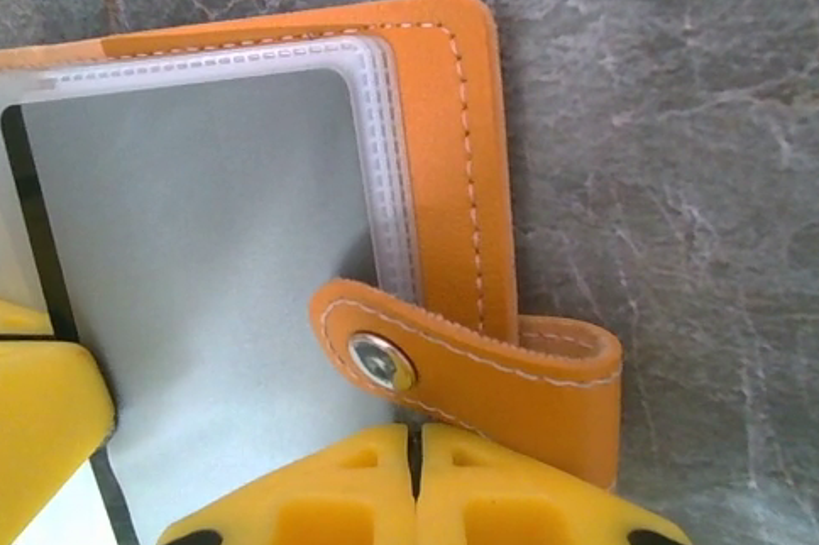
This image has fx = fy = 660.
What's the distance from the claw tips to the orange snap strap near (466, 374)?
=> around 2.3 cm
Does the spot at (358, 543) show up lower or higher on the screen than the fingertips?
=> lower
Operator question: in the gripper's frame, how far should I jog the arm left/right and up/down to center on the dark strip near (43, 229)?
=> left 5.8 cm / up 2.5 cm
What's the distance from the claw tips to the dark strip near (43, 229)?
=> around 6.7 cm
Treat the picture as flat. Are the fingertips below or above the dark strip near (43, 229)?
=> below
